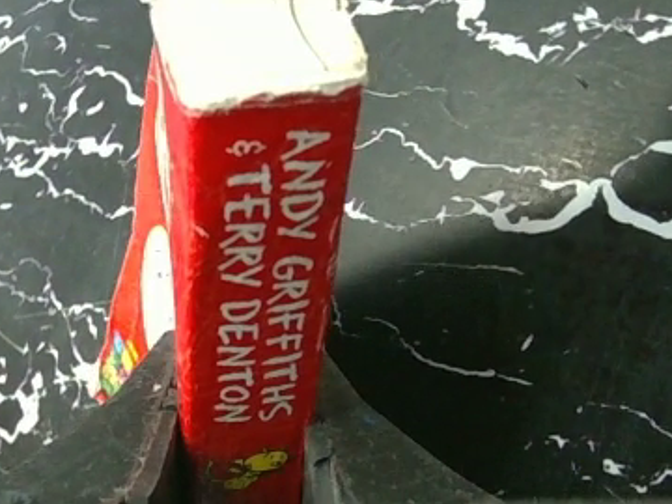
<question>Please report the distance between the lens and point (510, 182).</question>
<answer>about 23 centimetres</answer>
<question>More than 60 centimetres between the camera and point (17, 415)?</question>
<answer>no</answer>
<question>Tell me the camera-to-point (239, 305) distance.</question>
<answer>about 8 centimetres</answer>
